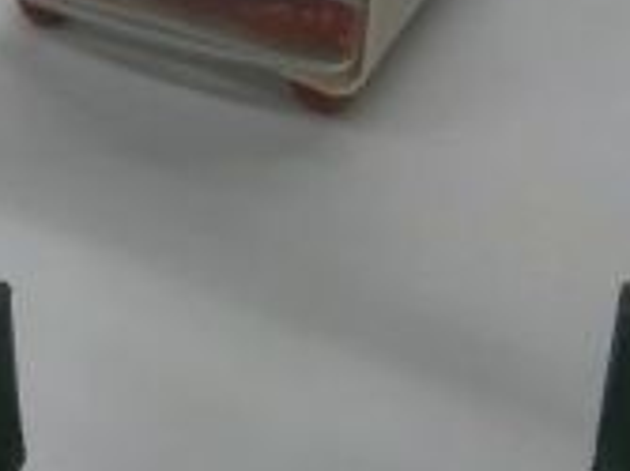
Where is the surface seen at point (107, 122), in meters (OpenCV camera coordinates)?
(-0.056, -0.030, 0.218)

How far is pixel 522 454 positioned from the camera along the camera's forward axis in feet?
0.516

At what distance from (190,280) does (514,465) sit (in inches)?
3.05

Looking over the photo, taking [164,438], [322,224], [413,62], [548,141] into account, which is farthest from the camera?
[413,62]

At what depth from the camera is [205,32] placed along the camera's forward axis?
204 millimetres

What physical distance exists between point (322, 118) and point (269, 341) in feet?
0.245

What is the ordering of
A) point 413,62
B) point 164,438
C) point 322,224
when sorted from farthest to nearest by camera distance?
point 413,62 > point 322,224 > point 164,438

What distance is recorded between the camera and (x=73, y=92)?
0.226 metres

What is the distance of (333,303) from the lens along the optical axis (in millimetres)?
180

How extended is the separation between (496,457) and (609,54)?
14.0cm

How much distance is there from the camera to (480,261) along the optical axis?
7.50 inches

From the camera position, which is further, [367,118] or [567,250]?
[367,118]

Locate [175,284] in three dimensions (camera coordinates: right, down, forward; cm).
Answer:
(-3.1, 1.1, 18.1)

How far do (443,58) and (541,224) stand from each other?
2.66 inches

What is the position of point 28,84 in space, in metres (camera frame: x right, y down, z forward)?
(-0.082, -0.043, 0.228)

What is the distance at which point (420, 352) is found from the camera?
17.2 centimetres

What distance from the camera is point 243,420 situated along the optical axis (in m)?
0.159

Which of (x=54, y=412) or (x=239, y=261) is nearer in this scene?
(x=54, y=412)

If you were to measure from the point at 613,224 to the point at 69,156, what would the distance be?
0.441ft

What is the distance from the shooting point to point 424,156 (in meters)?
0.214

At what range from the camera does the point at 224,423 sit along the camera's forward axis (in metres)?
0.158
